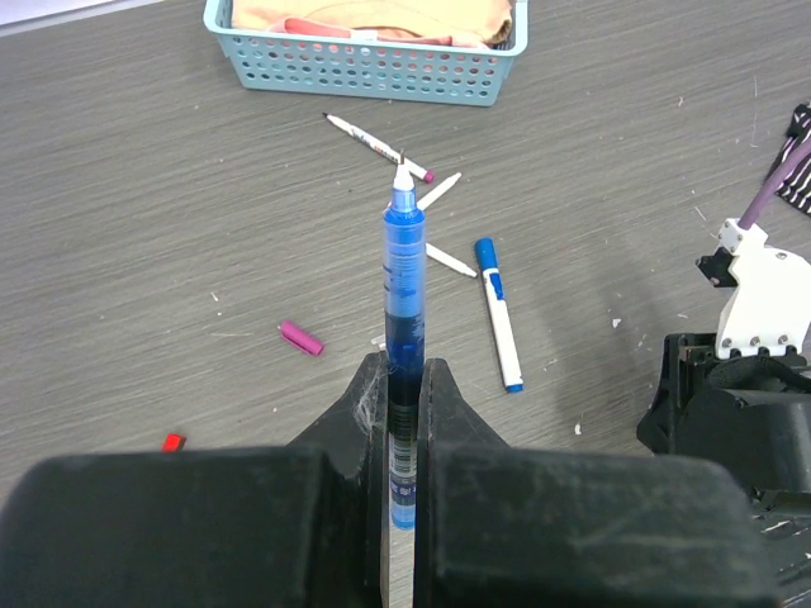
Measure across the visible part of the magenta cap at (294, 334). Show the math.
True size ≈ 4.4 cm
Edge pixels: (280, 325), (321, 353)
Size in pixels = √((321 − 280)² + (353 − 325)²) = 50 px
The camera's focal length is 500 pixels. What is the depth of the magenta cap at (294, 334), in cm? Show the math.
Distance from the camera = focal length × true size / size in pixels = 500 × 4.4 / 50 = 44.0 cm
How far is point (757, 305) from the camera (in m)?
0.308
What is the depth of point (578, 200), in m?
0.495
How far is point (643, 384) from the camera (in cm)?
44.0
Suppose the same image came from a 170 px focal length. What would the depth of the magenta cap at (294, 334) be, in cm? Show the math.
Distance from the camera = focal length × true size / size in pixels = 170 × 4.4 / 50 = 15.0 cm
